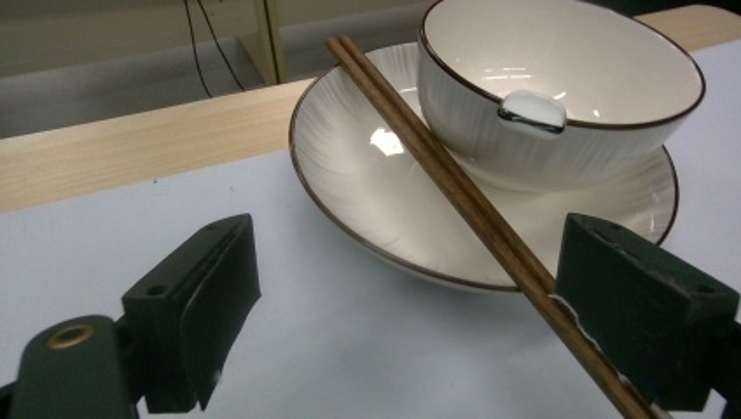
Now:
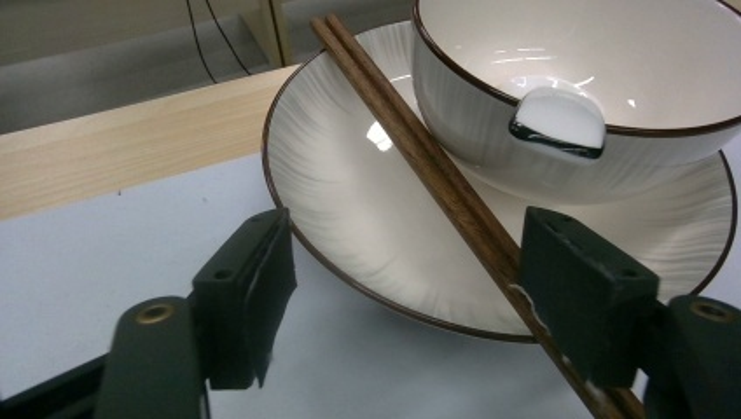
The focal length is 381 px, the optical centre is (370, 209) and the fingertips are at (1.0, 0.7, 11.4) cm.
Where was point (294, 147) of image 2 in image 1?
[314, 144]
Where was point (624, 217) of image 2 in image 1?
[592, 207]
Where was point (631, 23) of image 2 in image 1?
[594, 49]
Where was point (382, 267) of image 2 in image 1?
[392, 241]
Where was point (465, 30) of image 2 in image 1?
[461, 49]
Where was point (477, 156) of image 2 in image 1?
[471, 149]
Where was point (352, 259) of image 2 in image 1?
[368, 234]
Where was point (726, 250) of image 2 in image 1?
[669, 227]
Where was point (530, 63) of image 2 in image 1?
[513, 81]
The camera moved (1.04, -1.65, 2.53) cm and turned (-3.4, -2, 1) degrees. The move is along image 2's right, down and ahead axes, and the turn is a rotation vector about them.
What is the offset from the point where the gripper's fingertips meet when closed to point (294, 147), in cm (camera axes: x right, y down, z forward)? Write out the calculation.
Same point in image 1: (314, 144)
Lens distortion: small
Corrected for the turn = (314, 144) rotated by (3.4, 2, -1) degrees = (326, 122)
Disparity in x = 326 - 294 = 32 px
Pixels from centre = 326 - 370 = -44 px
Depth = (focal length * move right - pixels from centre * move ahead) / disparity = (381 * 1.04 - (-44) * 2.53) / 32 = (396.24 - (-111.32)) / 32 = 507.56 / 32 = 15.9 cm
Right of the camera = (x - centre x) * depth / focal length = (294 - 370) * 15.9 / 381 = -3.2 cm
Down from the camera = (y - centre y) * depth / focal length = (147 - 209) * 15.9 / 381 = -2.6 cm
From the fingertips = (right, down, depth) - fingertips = (-3.2, -2.6, 15.9) - (1.0, 0.7, 11.4) = (-4.2, -3.3, 4.5) cm
Would the fingertips close on that exact spot? no
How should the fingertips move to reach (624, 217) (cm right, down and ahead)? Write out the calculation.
Same point in image 1: (592, 207)
Lens distortion: small
Corrected for the turn = (592, 207) rotated by (3.4, 2, -1) degrees = (610, 180)
Disparity in y = 180 - 217 = -37 px
Pixels from centre = 180 - 209 = -29 px
Depth = (focal length * move down - pixels from centre * move ahead) / disparity = (381 * (-1.65) - (-29) * 2.53) / (-37) = (-628.65 - (-73.37)) / (-37) = -555.28 / (-37) = 15.0 cm
Right of the camera = (x - centre x) * depth / focal length = (624 - 370) * 15.0 / 381 = 10.0 cm
Down from the camera = (y - centre y) * depth / focal length = (217 - 209) * 15.0 / 381 = 0.3 cm
From the fingertips = (right, down, depth) - fingertips = (10.0, 0.3, 15.0) - (1.0, 0.7, 11.4) = (9.0, -0.4, 3.6) cm
Would the fingertips close on that exact spot? no
